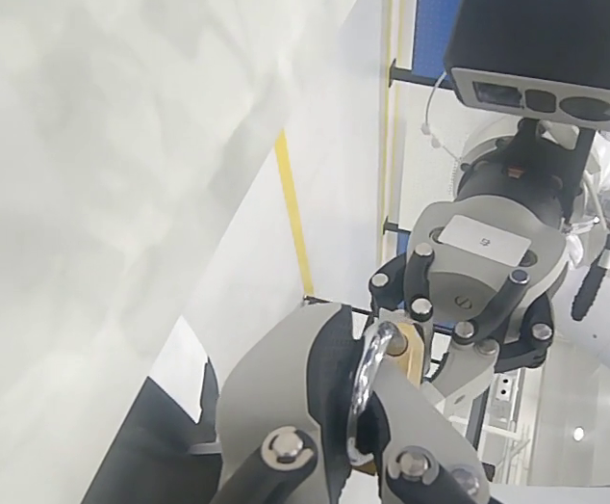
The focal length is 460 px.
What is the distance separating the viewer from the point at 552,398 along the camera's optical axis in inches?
182.32

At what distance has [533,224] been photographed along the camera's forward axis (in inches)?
8.32

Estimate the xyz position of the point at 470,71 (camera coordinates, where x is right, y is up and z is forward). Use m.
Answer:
(0.052, 0.056, 0.151)

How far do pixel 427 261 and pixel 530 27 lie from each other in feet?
0.315

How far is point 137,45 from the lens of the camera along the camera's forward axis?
18.6 centimetres

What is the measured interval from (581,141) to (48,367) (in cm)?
24.1

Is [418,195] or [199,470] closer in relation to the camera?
[199,470]

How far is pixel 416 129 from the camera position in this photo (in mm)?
3614

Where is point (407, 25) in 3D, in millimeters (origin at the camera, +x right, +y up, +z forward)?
(643, 1389, 3101)

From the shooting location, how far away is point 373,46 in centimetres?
296.0

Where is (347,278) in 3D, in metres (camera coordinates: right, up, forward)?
(0.319, -0.197, 3.474)

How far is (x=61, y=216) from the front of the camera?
0.163m

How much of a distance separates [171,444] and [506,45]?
805 millimetres

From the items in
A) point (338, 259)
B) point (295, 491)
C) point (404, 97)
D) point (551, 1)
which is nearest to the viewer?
point (295, 491)

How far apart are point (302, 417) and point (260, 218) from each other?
5.900 feet

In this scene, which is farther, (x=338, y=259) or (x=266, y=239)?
(x=338, y=259)

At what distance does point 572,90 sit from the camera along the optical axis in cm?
13.7

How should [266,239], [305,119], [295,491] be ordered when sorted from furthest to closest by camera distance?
1. [305,119]
2. [266,239]
3. [295,491]

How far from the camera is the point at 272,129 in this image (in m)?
0.333

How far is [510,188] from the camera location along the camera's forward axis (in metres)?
0.230

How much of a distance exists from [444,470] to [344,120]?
2704mm

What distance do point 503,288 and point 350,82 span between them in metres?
2.632
